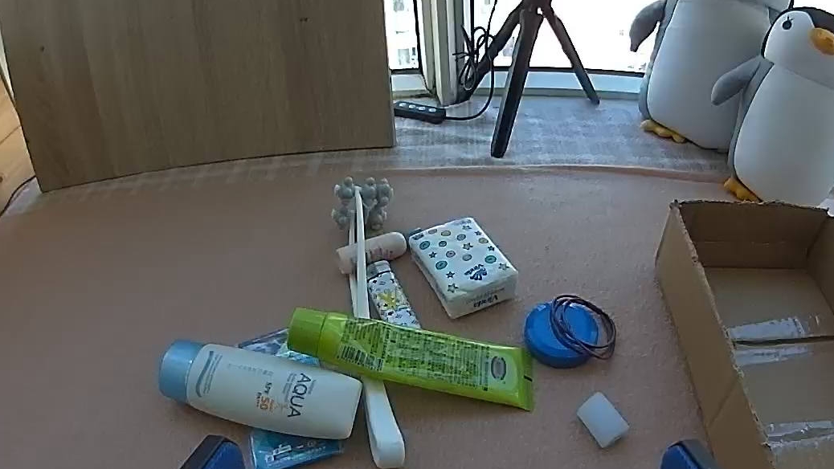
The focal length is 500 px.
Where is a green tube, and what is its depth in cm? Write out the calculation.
Pixel: (423, 358)
Edge pixels: (289, 330), (531, 380)
Size in the image = √((531 − 289)² + (380 − 330)²) = 247 px
Actual size ≈ 15.3 cm
Distance = focal length × actual size / size in the image = 500 × 15.3 / 247 = 31.0 cm
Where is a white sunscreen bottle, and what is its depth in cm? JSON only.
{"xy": [280, 394], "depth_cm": 27.5}
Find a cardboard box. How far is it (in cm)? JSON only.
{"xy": [819, 394], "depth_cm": 27.9}
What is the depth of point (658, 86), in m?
0.50
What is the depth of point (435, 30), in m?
0.52
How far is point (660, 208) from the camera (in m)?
0.43
